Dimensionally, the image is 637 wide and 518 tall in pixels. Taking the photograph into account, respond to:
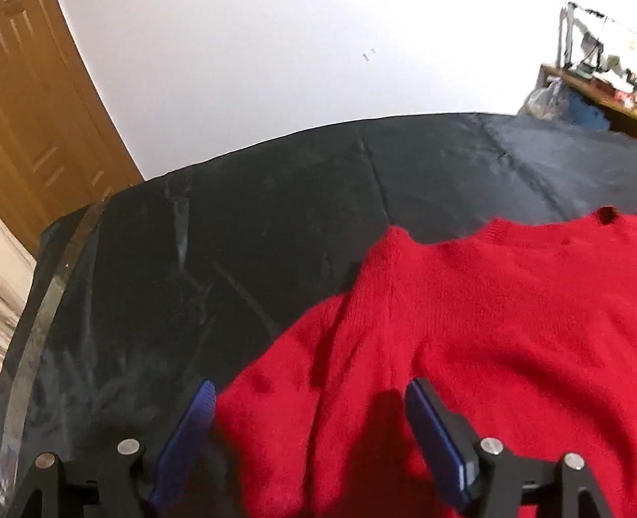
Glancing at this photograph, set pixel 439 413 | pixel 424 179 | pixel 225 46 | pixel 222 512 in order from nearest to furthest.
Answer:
pixel 439 413 → pixel 222 512 → pixel 424 179 → pixel 225 46

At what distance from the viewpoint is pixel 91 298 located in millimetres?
234

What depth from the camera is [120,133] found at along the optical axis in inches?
53.17

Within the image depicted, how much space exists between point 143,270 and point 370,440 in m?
0.23

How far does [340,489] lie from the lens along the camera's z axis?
10.0 centimetres

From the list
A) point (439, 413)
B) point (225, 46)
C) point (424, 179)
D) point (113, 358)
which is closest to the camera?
point (439, 413)

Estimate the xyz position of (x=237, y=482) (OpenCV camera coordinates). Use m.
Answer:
(-0.040, 0.109, 0.124)

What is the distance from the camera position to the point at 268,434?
4.75 inches

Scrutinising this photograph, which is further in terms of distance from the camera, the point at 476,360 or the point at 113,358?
the point at 113,358

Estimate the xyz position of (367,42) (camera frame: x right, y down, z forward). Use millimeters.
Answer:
(215, -947, 1127)

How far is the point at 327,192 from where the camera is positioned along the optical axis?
26.6 cm

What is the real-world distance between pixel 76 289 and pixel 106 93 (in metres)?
1.52

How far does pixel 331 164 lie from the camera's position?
0.29 m

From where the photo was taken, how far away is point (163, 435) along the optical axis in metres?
0.07

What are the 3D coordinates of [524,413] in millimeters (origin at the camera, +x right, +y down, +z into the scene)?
(98, 69, 113)

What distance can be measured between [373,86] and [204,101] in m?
0.78

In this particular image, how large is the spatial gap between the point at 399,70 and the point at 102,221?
1361 millimetres

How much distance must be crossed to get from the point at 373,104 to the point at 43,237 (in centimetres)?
138.2

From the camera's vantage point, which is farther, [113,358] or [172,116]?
[172,116]

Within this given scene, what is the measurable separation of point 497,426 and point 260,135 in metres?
1.54

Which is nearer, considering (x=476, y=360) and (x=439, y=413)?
(x=439, y=413)

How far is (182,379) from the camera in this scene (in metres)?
0.17

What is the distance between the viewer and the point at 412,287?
0.563 feet
